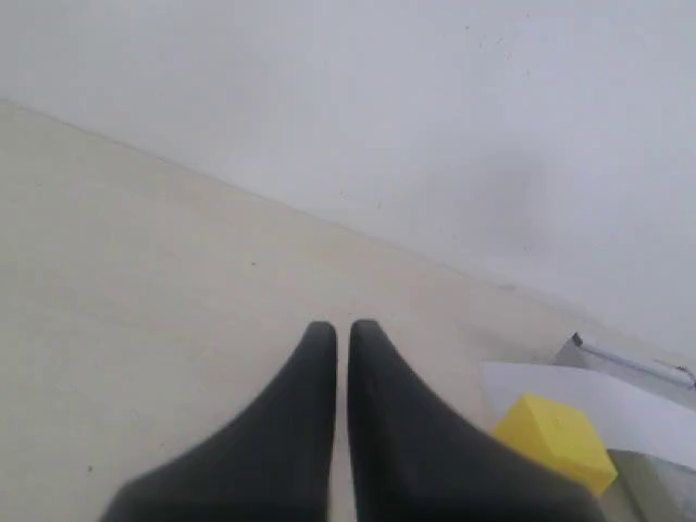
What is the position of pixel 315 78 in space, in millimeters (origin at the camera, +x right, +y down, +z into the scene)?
(-35, -185, 628)

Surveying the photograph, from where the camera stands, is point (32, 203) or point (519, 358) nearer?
point (32, 203)

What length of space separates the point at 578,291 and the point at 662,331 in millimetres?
153

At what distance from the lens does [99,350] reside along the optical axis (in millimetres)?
366

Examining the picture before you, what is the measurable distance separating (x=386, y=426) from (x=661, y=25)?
2.228ft

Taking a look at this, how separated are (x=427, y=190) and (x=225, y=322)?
0.349m

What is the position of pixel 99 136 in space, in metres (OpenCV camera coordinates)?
(-0.295, -0.120, 0.645)

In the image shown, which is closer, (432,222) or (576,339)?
(576,339)

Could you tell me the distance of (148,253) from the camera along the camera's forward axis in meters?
0.483

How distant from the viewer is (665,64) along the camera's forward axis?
618 millimetres

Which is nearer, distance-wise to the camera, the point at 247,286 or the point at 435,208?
the point at 247,286

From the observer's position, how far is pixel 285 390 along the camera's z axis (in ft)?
0.274

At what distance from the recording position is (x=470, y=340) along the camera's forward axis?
59.3 cm

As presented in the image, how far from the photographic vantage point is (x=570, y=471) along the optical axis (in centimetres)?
38.5

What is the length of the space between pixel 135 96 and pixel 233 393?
1.355ft

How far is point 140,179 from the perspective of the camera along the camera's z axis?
1.950ft

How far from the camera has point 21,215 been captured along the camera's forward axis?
455 millimetres

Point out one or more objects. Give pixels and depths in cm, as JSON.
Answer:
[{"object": "cube", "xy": [555, 440], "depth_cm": 39.2}]
